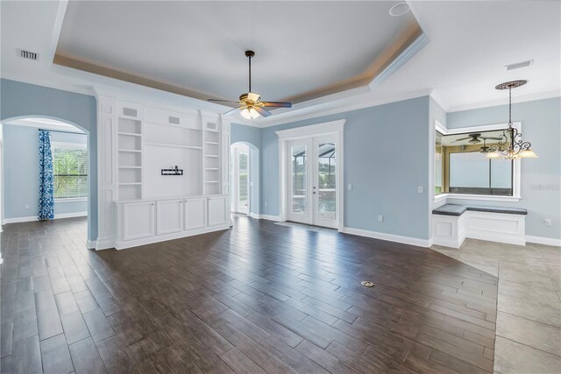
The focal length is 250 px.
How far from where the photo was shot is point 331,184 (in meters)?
6.52

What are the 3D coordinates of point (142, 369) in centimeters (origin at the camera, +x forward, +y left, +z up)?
(179, 98, -129)

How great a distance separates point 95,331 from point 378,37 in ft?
14.7

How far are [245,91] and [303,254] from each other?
3.58 metres

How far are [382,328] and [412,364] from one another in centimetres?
44

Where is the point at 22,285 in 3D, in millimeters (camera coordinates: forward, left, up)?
(3104, 3174, -1218)

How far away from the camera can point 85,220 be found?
7719 millimetres

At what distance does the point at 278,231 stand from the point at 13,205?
764 cm

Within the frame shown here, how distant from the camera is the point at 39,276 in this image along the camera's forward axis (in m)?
3.41

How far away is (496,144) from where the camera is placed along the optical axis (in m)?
5.51

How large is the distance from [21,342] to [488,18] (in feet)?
17.0

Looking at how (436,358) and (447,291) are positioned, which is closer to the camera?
(436,358)

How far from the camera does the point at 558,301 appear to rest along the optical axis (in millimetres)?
2793

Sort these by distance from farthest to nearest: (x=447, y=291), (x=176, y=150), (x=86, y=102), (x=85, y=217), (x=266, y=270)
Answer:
(x=85, y=217) > (x=176, y=150) > (x=86, y=102) > (x=266, y=270) > (x=447, y=291)

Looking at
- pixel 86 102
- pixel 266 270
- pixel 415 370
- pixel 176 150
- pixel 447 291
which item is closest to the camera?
pixel 415 370

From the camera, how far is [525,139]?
5.02 m

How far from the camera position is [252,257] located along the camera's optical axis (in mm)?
4246

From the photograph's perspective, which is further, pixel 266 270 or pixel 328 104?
pixel 328 104

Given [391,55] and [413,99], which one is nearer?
[391,55]

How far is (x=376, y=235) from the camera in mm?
5465

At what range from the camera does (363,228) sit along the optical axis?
569 centimetres

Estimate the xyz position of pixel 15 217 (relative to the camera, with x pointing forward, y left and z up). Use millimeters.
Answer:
(7223, 7588, -878)

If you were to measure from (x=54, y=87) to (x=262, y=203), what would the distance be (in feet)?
17.8
